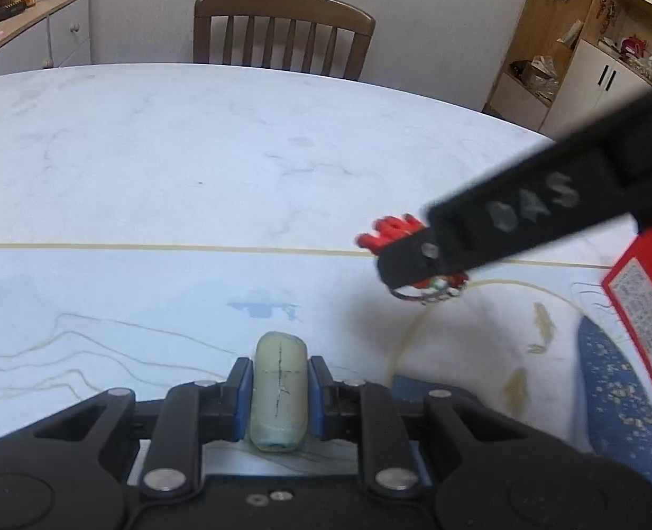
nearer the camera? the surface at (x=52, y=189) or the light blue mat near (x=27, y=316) the light blue mat near (x=27, y=316)
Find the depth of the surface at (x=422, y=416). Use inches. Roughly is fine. ~4 inches
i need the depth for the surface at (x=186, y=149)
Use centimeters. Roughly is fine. ~28 centimeters
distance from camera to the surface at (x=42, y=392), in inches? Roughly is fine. ~5 inches
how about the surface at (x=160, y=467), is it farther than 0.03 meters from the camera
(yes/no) yes
